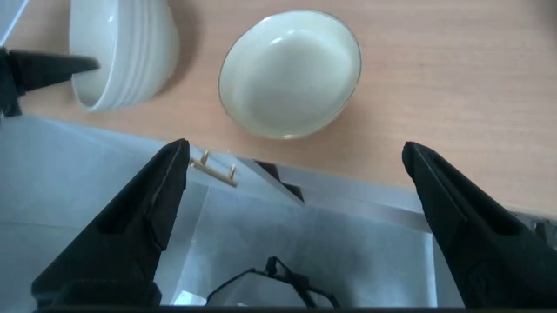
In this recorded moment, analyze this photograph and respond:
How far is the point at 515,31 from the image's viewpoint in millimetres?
266

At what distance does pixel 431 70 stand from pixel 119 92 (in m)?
0.304

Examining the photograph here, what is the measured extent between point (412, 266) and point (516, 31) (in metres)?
0.766

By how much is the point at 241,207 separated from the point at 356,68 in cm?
90.8

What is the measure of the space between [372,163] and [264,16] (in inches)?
9.49

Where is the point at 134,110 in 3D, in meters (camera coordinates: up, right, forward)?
(0.058, -0.183, 0.363)

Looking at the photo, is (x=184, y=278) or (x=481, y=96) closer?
(x=481, y=96)

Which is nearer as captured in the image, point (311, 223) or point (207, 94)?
point (207, 94)

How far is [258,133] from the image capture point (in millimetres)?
285

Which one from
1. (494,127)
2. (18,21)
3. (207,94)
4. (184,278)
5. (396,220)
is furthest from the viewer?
(184,278)

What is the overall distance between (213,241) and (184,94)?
2.913 ft

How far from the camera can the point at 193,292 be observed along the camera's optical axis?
1.109 metres

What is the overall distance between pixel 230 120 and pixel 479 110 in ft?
0.781

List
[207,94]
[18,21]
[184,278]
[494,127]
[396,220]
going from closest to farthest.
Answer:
[494,127]
[207,94]
[18,21]
[396,220]
[184,278]

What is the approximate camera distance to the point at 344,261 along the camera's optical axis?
3.079ft

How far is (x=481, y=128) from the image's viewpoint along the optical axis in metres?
0.241

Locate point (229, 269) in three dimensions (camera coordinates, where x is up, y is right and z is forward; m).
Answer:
(-0.430, -0.184, 1.081)

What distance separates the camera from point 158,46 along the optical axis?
28.6cm

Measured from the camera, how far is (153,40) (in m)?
0.280

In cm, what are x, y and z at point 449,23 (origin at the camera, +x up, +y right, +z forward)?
(13.5, 17.5, 28.9)

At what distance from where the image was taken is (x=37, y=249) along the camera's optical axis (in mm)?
592

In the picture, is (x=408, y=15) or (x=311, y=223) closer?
(x=408, y=15)

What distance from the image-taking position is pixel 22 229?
55.8 cm
